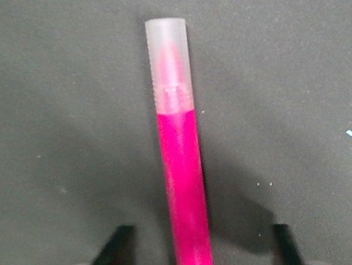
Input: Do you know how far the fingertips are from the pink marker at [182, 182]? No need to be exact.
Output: That's about 44 millimeters.
